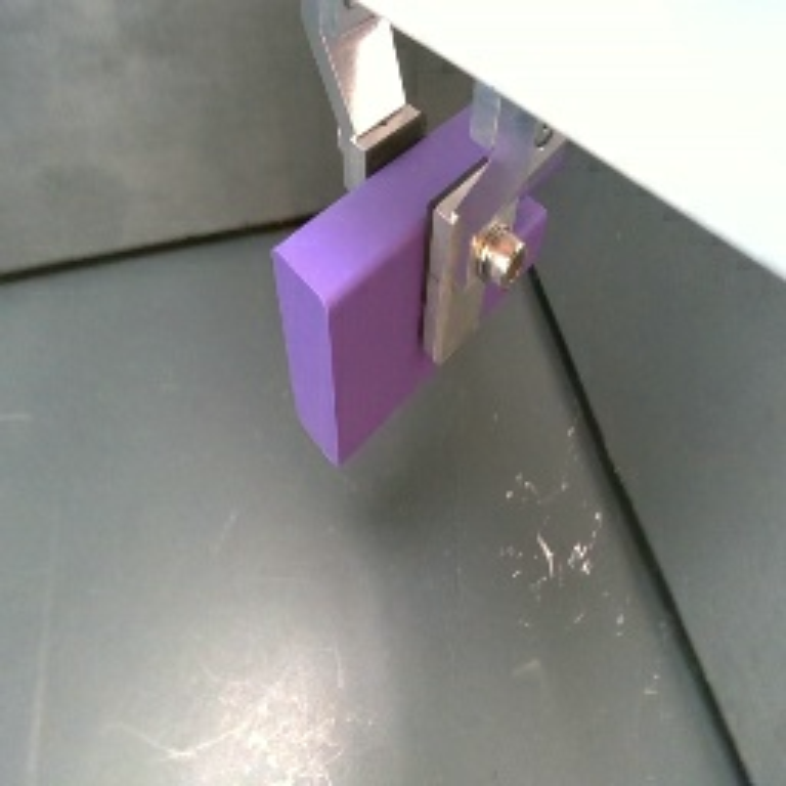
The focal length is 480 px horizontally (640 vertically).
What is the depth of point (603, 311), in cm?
23.6
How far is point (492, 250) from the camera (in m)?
0.122
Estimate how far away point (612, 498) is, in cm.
22.1
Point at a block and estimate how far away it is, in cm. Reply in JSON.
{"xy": [351, 280], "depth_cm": 11.6}
